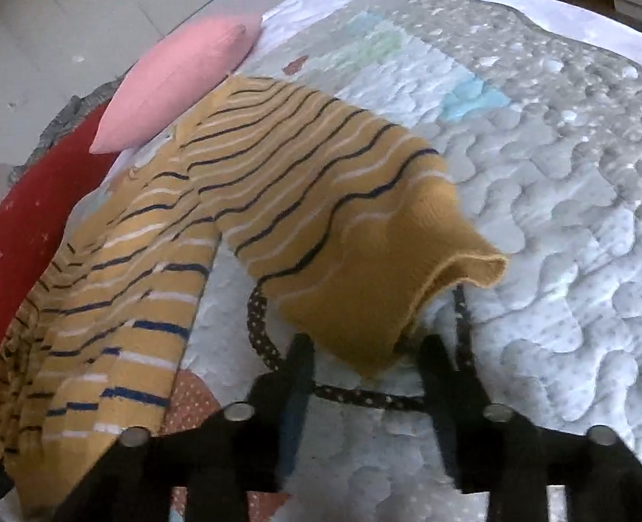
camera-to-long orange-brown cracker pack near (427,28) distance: No long orange-brown cracker pack in view.
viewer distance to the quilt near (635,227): 0.100 m.
